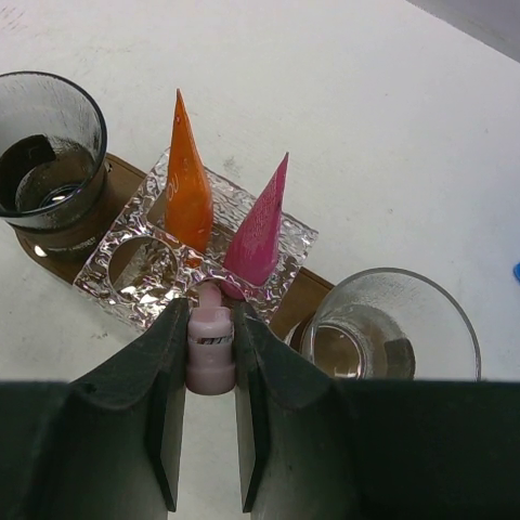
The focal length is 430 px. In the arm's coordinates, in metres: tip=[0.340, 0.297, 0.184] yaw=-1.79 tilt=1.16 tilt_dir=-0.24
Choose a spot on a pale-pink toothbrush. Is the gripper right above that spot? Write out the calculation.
Pale-pink toothbrush: pixel (211, 349)
Spot straight below the gripper: (210, 312)
Gap right in the picture ~ -0.001 m
Gap up in the picture ~ -0.016 m
Picture right, in the arm's axes = (cos(yaw), sin(yaw)) = (cos(-1.79), sin(-1.79)) = (-0.217, -0.976)
Picture up, in the arm's axes = (-sin(yaw), cos(yaw)) = (0.976, -0.217)
Move = gap right * picture right + gap up * picture up = -0.001 * (-0.217, -0.976) + (-0.016) * (0.976, -0.217) = (-0.015, 0.004) m
New position = tip + move = (0.340, 0.297) + (-0.015, 0.004) = (0.325, 0.301) m
Distance to move = sqrt((-0.015)**2 + 0.004**2) = 0.016 m
Lined up (within 0.02 m)? 0.016 < 0.02, so yes
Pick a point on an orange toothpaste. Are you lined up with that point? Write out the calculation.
Orange toothpaste: pixel (187, 190)
Spot straight below the gripper: (210, 312)
Gap right in the picture ~ -0.009 m
Gap up in the picture ~ 0.064 m
Picture right, in the arm's axes = (cos(yaw), sin(yaw)) = (cos(-1.79), sin(-1.79)) = (-0.217, -0.976)
Picture up, in the arm's axes = (-sin(yaw), cos(yaw)) = (0.976, -0.217)
Move = gap right * picture right + gap up * picture up = -0.009 * (-0.217, -0.976) + 0.064 * (0.976, -0.217) = (0.064, -0.005) m
New position = tip + move = (0.340, 0.297) + (0.064, -0.005) = (0.404, 0.292) m
Distance to move = sqrt(0.064**2 + (-0.005)**2) = 0.064 m
Lined up (within 0.02 m)? 0.064 >= 0.02, so no
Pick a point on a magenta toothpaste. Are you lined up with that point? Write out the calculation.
Magenta toothpaste: pixel (259, 228)
Spot straight below the gripper: (210, 312)
Gap right in the picture ~ 0.022 m
Gap up in the picture ~ 0.041 m
Picture right, in the arm's axes = (cos(yaw), sin(yaw)) = (cos(-1.79), sin(-1.79)) = (-0.217, -0.976)
Picture up, in the arm's axes = (-sin(yaw), cos(yaw)) = (0.976, -0.217)
Move = gap right * picture right + gap up * picture up = 0.022 * (-0.217, -0.976) + 0.041 * (0.976, -0.217) = (0.035, -0.030) m
New position = tip + move = (0.340, 0.297) + (0.035, -0.030) = (0.375, 0.267) m
Distance to move = sqrt(0.035**2 + (-0.030)**2) = 0.046 m
Lined up (within 0.02 m)? 0.046 >= 0.02, so no
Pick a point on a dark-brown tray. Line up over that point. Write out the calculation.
Dark-brown tray: pixel (308, 290)
Spot straight below the gripper: (210, 312)
Gap right in the picture ~ 0.079 m
Gap up in the picture ~ 0.042 m
Picture right, in the arm's axes = (cos(yaw), sin(yaw)) = (cos(-1.79), sin(-1.79)) = (-0.217, -0.976)
Picture up, in the arm's axes = (-sin(yaw), cos(yaw)) = (0.976, -0.217)
Move = gap right * picture right + gap up * picture up = 0.079 * (-0.217, -0.976) + 0.042 * (0.976, -0.217) = (0.024, -0.086) m
New position = tip + move = (0.340, 0.297) + (0.024, -0.086) = (0.364, 0.211) m
Distance to move = sqrt(0.024**2 + (-0.086)**2) = 0.089 m
Lined up before the move (within 0.02 m)? 0.089 >= 0.02, so no
